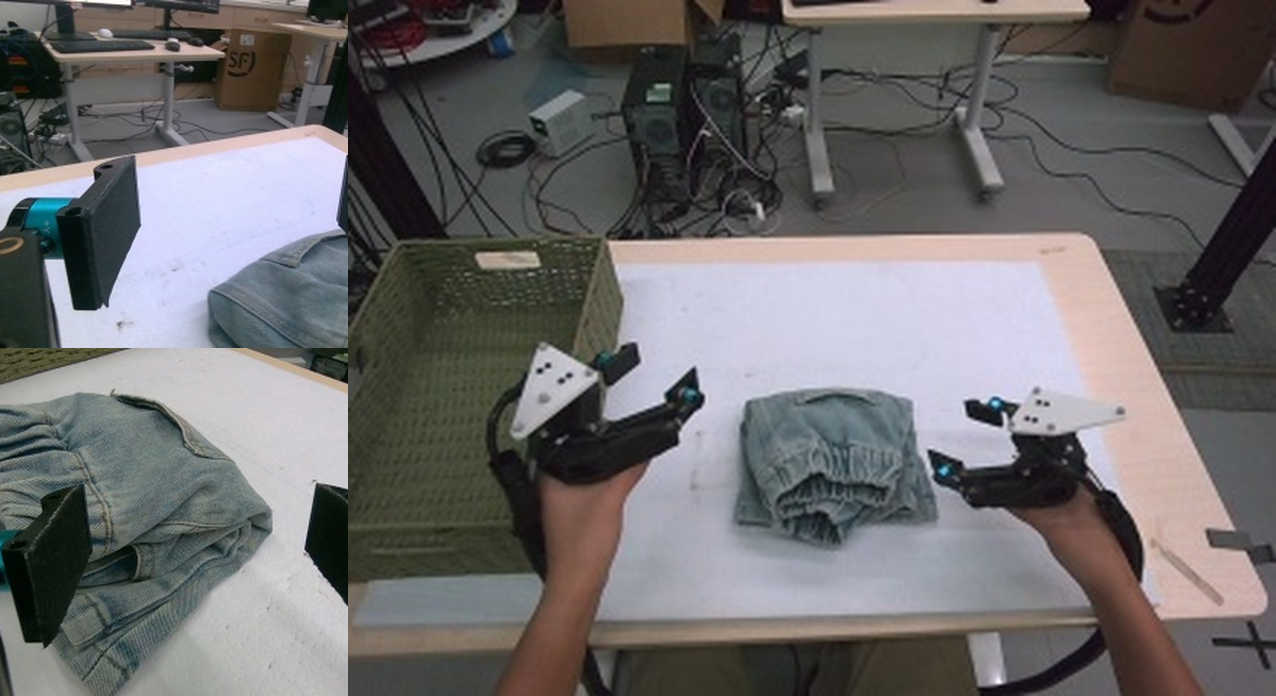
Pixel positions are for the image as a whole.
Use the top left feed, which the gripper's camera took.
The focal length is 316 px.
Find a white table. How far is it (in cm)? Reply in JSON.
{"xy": [223, 188], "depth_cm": 46.1}
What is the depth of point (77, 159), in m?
1.771
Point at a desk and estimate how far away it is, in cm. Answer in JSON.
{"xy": [122, 55], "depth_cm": 134.5}
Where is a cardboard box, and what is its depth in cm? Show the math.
Location: (251, 69)
Edge pixels: (243, 110), (259, 32)
Span in the image = √((259 - 243)² + (110 - 32)²) = 80 px
Real span ≈ 64.3 cm
Distance = focal length · real span / span in the image = 316 · 64.3 / 80 = 254.0 cm
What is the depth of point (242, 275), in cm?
27.2
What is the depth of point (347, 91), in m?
1.421
